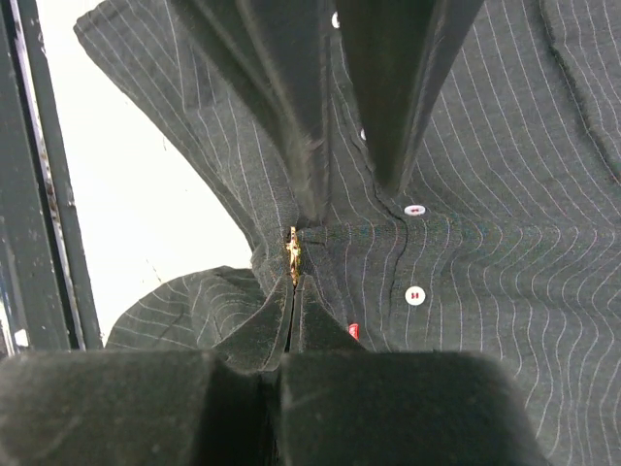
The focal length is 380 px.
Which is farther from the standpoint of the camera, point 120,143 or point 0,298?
point 0,298

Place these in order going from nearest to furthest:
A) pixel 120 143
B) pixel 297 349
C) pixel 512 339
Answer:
pixel 297 349 < pixel 512 339 < pixel 120 143

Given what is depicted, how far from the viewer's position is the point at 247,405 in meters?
0.05

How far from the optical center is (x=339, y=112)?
0.27 metres

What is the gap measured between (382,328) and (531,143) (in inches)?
6.47

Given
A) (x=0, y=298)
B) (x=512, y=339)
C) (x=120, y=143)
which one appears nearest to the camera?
(x=512, y=339)

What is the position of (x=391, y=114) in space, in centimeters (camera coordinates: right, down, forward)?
(2.2, -3.4, 10.8)

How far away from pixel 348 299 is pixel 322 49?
7.15 inches

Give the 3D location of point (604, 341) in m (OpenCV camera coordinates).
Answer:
(0.201, 0.073, 0.259)

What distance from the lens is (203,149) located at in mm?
306

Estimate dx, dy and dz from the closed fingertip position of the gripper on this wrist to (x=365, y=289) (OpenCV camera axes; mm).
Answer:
(39, 15, 94)

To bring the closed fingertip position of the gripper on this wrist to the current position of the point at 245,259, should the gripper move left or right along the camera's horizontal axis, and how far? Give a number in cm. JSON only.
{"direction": "left", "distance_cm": 5.0}

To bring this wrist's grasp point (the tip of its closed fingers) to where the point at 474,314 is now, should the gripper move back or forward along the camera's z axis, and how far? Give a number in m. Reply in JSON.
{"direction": "forward", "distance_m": 0.099}

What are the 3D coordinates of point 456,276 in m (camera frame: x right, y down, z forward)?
(0.095, 0.027, 0.252)

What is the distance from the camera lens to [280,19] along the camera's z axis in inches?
2.78

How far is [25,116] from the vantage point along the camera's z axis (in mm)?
352

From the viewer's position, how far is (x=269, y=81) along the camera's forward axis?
0.263ft

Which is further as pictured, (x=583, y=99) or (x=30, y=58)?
(x=30, y=58)

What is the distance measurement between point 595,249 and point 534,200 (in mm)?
50

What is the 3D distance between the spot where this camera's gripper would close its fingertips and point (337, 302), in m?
0.09

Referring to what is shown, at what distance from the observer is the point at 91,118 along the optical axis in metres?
0.34

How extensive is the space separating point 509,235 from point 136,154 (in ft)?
1.00

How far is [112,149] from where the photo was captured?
338 millimetres

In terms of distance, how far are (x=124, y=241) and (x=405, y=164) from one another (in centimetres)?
30.0

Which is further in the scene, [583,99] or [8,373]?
[583,99]

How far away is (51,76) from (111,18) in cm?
7.9

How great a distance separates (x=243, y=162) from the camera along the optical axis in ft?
0.88
